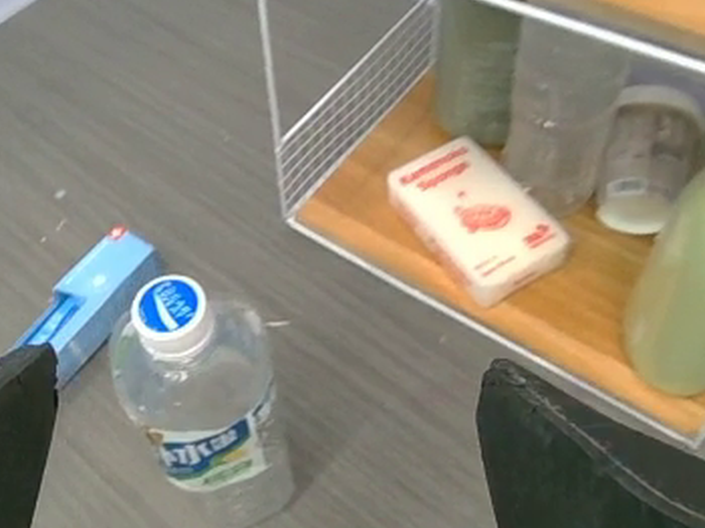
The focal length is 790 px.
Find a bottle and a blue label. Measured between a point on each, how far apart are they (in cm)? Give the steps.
Bottle: at (190, 351), depth ≈ 31.1 cm
Blue label: at (168, 305), depth ≈ 30.8 cm
Offset in the image plane ≈ 2.0 cm
Depth offset = 31.1 - 30.8 = 0.3 cm
Straight-line distance = √(offset in the image plane² + depth offset²) = √(2.0² + 0.3²) = 2.0 cm
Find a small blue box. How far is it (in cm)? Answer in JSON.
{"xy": [97, 291], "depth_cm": 51.9}
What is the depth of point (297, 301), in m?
0.536
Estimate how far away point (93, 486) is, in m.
0.477
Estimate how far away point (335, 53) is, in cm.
67.2
